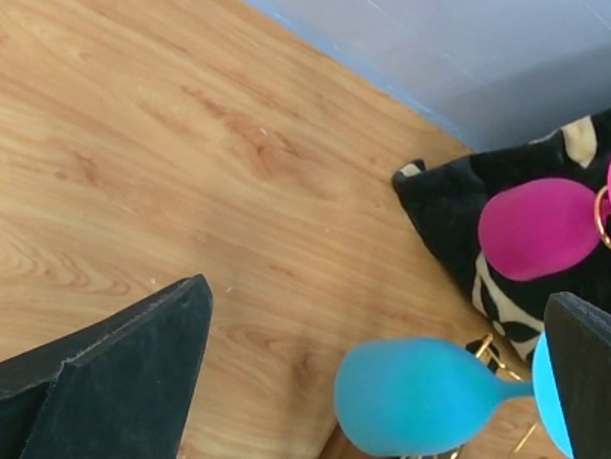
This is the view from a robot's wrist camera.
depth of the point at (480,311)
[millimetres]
About 680mm.
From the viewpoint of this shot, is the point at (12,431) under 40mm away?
No.
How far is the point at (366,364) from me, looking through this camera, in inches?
About 15.6in.
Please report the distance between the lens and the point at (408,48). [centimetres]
About 63.5cm.
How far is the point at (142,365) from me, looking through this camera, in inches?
About 4.5in.
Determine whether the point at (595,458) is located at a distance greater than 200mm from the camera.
No.
